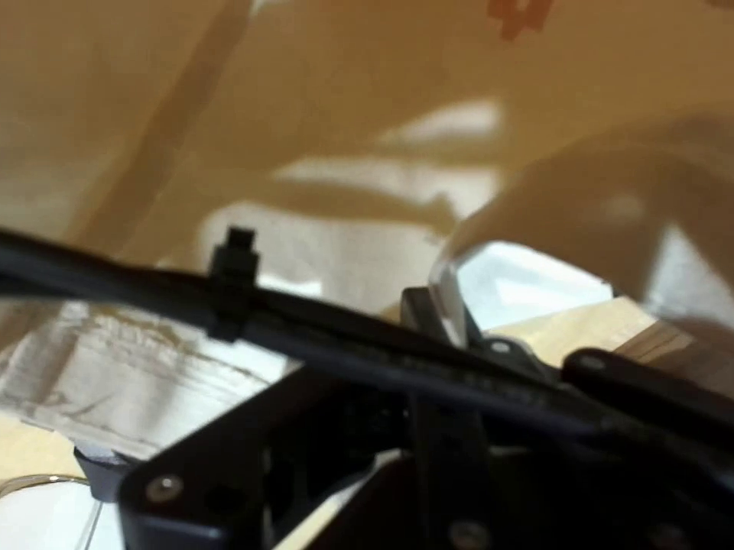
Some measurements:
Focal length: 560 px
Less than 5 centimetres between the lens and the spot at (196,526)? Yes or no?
No
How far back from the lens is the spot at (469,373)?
10.5 centimetres
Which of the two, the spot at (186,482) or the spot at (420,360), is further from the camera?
The spot at (420,360)
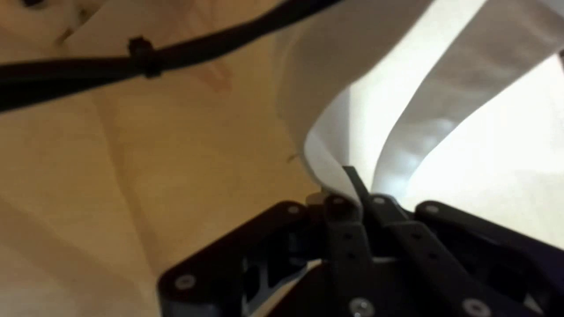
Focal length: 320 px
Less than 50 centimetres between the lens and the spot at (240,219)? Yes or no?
Yes
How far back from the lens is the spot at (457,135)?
26.5 centimetres
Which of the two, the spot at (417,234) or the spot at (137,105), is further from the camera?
The spot at (137,105)
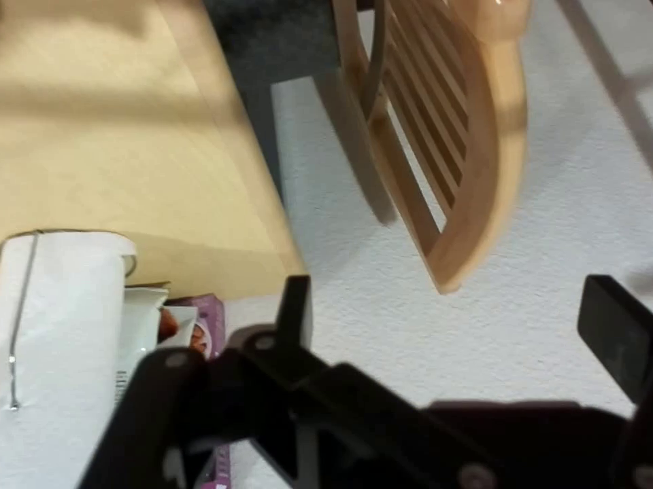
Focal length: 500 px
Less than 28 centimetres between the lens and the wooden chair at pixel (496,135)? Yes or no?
No
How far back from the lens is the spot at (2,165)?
51.3 centimetres
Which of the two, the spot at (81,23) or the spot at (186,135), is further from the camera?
The spot at (186,135)
